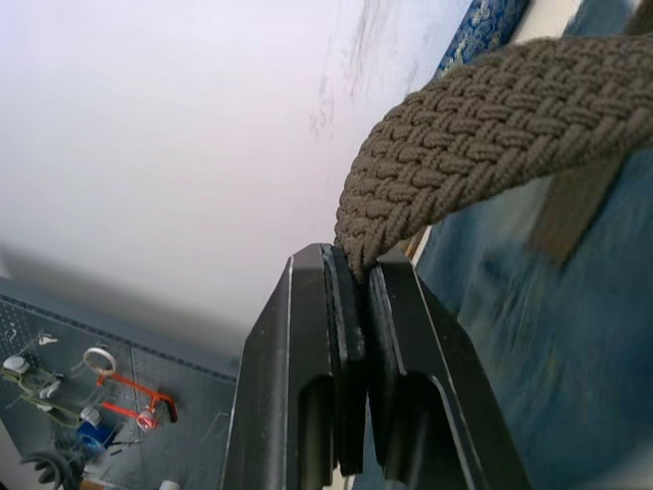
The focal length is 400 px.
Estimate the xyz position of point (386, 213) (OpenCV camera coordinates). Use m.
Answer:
(0.012, -0.005, 0.075)

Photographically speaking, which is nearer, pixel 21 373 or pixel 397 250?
pixel 397 250

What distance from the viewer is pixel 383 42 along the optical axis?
590mm

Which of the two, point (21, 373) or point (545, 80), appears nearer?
point (545, 80)

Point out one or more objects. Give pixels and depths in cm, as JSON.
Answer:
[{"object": "braided belt", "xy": [481, 132], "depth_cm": 7.1}]

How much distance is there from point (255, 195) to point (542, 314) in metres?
0.642

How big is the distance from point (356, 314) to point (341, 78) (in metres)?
0.635

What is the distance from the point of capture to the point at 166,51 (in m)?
0.670

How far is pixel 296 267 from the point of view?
0.249 ft

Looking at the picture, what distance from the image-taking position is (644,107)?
0.064m

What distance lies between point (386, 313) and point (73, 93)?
35.02 inches

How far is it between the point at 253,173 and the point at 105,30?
0.342 meters

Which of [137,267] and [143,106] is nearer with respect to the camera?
[143,106]

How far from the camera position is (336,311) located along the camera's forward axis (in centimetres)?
6.8

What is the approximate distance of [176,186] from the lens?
2.729 feet

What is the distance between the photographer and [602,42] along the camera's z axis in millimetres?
70

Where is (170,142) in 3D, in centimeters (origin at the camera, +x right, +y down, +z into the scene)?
(-29.9, -19.1, 77.4)

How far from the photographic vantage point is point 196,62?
0.673m
